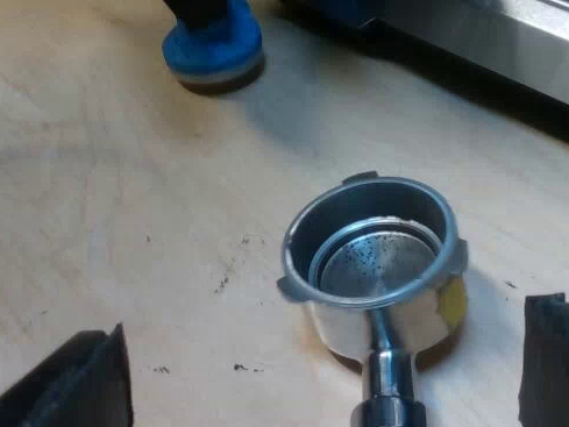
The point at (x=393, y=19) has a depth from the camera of 0.338 m.
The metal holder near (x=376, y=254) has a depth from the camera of 0.255 m.
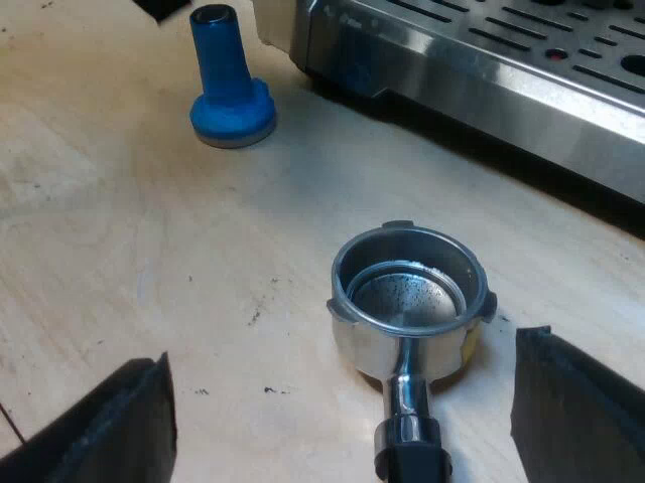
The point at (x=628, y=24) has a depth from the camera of 0.321 m.
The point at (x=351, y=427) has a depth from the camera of 0.236 m.
